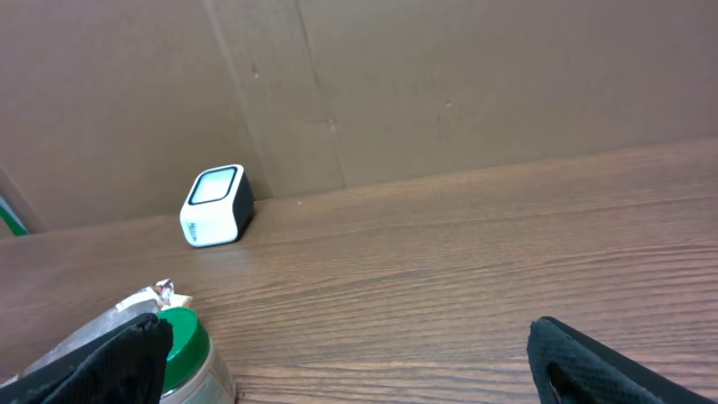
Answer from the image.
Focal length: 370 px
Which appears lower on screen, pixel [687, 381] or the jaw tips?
In the photo, pixel [687, 381] appears lower than the jaw tips.
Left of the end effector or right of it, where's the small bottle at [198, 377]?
Left for the small bottle at [198, 377].
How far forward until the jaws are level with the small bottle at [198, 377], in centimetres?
Looks like 10.8 centimetres.
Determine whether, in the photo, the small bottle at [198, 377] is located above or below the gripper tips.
The small bottle at [198, 377] appears below the gripper tips in the photo.
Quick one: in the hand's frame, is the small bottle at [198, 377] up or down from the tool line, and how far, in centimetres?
Shift 14.9 centimetres down.
